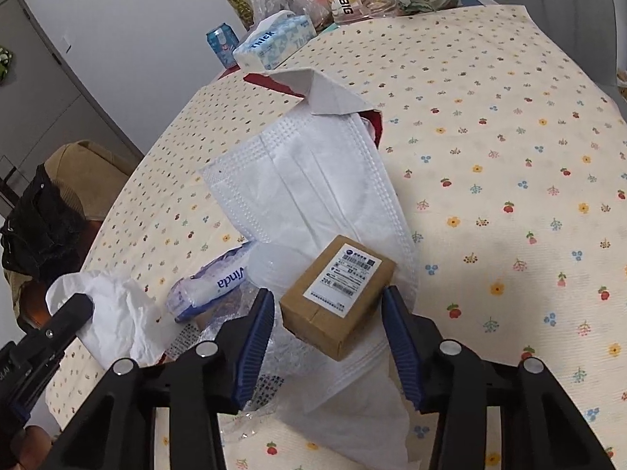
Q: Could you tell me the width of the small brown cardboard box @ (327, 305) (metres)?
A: 0.032 metres
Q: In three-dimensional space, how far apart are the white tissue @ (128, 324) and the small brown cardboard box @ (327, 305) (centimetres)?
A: 12.6 centimetres
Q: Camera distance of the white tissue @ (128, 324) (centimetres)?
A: 13.8 centimetres
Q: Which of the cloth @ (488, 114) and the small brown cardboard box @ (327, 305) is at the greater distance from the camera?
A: The cloth
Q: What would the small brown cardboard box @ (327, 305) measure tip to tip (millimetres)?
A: 47 millimetres
